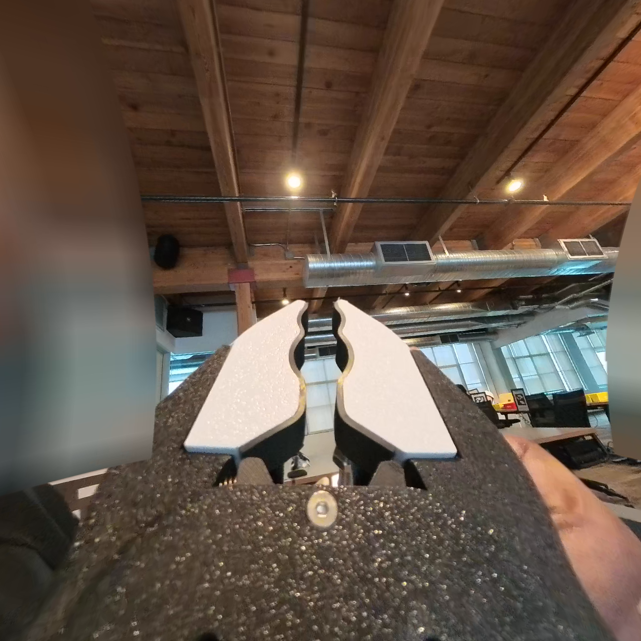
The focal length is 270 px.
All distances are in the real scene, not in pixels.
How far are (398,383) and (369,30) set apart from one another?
104.21 inches

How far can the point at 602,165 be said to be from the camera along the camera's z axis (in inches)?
108.94

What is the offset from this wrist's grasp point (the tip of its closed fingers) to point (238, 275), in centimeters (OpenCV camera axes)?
(-106.2, -57.4, 335.8)

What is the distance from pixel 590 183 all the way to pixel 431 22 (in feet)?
11.583

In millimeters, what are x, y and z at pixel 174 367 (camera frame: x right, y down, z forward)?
(-2696, 866, 4964)

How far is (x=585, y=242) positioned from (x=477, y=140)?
248.7 centimetres

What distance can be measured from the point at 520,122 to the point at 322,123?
167.3 cm

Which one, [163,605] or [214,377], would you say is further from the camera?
[214,377]

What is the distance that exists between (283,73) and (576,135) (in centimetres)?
308.3

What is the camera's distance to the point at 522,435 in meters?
2.365

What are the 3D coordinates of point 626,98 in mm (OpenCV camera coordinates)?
(2854, -2069, 2508)

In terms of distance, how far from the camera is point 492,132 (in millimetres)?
2518

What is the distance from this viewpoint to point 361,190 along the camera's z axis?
2623mm

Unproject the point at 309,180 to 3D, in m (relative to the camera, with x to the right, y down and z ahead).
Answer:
(-0.115, -1.482, 2.852)

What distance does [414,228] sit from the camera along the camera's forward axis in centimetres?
385.2

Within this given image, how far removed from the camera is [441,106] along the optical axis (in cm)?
234.0

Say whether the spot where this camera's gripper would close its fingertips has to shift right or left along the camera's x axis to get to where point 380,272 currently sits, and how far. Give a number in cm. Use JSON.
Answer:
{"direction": "right", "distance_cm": 70.5}

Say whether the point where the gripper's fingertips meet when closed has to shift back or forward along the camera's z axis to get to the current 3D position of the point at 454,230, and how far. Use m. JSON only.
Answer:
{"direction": "forward", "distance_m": 3.928}

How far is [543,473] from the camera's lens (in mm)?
256

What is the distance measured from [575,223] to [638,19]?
8.910 feet

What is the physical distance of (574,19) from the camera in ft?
6.021

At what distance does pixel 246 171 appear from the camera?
2647mm

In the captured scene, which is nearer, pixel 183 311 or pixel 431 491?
pixel 431 491

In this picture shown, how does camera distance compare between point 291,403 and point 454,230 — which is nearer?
point 291,403

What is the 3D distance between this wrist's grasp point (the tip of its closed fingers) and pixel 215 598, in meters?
0.117

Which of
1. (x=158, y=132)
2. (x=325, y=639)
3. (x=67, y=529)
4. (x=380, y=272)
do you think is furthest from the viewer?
(x=380, y=272)

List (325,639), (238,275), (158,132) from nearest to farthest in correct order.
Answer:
(325,639)
(158,132)
(238,275)
